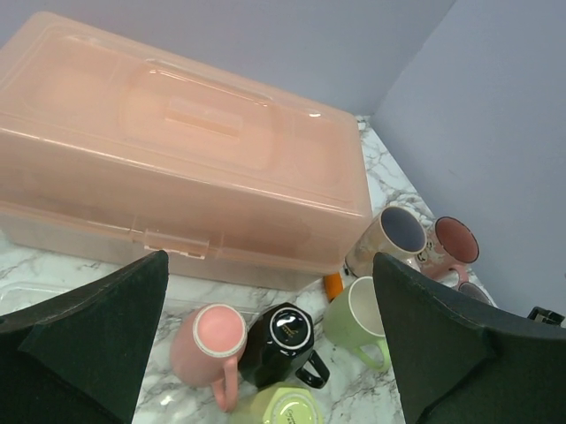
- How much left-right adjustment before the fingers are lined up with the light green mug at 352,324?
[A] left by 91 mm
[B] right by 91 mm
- [B]
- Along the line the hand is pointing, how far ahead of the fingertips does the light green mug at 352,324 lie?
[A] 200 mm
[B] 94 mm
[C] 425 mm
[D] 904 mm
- [B]
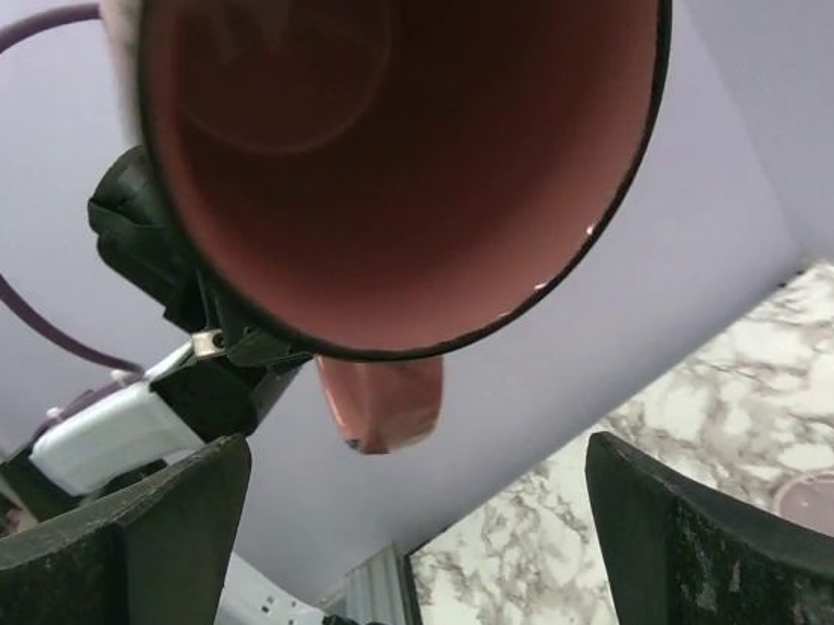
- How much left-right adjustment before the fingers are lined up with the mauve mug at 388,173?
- Left by 7 mm.
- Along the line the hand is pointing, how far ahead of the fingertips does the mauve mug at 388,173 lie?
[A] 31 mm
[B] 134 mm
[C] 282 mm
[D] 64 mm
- [D]
